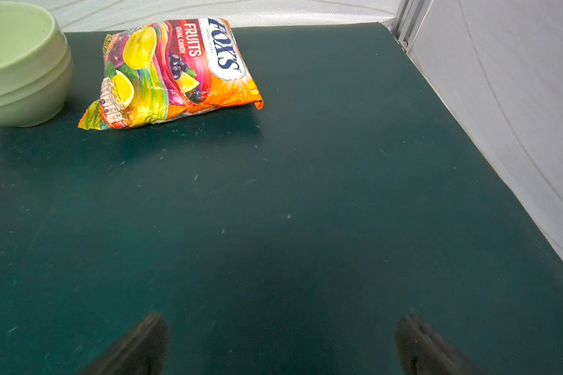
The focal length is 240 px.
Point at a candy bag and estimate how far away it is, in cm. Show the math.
Position in the image: (174, 66)
Edge pixels: (157, 22), (171, 119)
Size in pixels = √((171 − 157)² + (119 − 22)²) = 98 px
Real size ≈ 9.9 cm
Depth = focal length × real size / size in pixels = 240 × 9.9 / 98 = 24.2 cm
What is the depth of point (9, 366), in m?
0.136
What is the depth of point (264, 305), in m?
0.160
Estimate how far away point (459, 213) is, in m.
0.209
